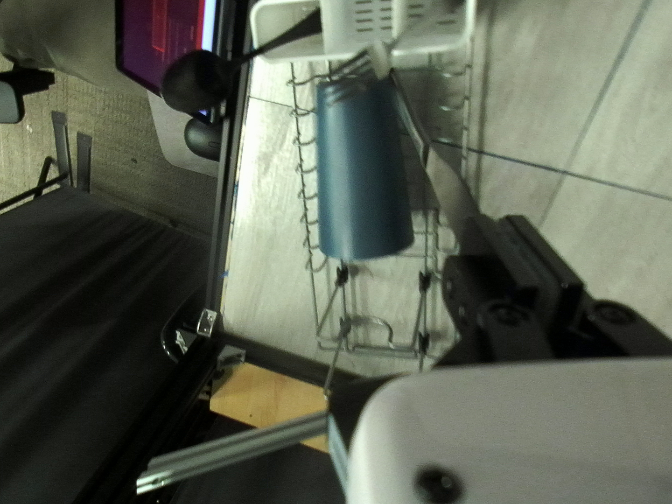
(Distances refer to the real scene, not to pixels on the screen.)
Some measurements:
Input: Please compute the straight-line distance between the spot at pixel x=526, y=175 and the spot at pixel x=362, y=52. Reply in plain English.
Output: Measured in 3D, the distance from the spot at pixel x=526, y=175 to the spot at pixel x=362, y=52 is 217 mm.
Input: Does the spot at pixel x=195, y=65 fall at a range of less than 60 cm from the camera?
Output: yes
